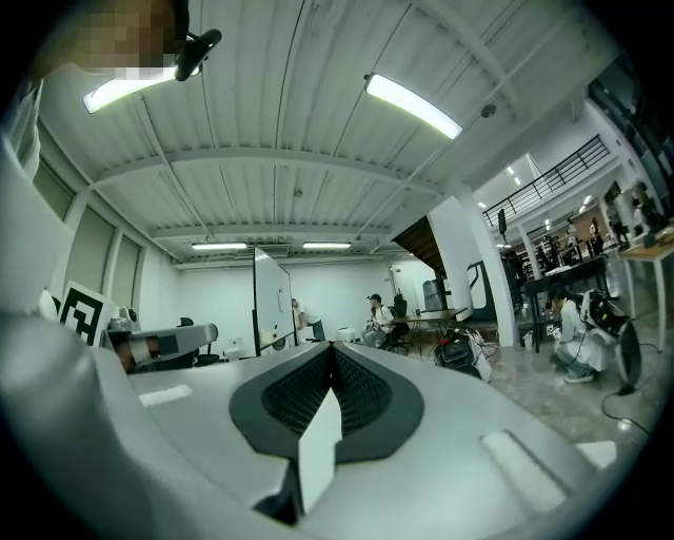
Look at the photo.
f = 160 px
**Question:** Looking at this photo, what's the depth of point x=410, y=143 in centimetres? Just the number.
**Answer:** 168

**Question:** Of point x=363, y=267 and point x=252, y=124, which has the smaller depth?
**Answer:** point x=252, y=124

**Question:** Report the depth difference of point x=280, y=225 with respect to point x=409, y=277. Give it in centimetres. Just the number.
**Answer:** -178

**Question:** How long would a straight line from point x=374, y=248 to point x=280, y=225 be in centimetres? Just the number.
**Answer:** 267

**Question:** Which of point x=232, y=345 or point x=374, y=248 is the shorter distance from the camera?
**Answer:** point x=232, y=345

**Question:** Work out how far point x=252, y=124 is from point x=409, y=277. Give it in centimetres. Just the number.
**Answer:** 524

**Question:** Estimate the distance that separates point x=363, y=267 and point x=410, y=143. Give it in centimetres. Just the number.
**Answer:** 372

